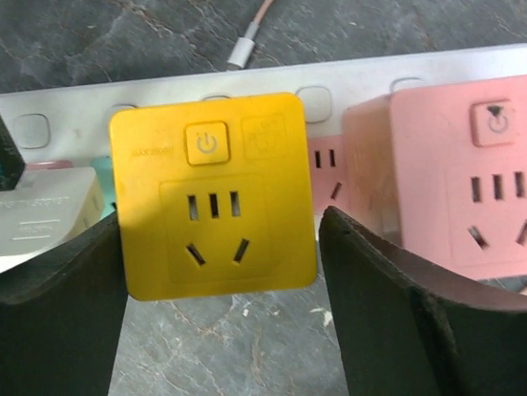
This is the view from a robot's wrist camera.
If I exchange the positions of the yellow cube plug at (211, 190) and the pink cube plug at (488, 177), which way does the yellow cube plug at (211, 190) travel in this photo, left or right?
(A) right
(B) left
(A)
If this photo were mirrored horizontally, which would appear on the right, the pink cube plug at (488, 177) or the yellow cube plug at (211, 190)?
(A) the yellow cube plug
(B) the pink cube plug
(A)
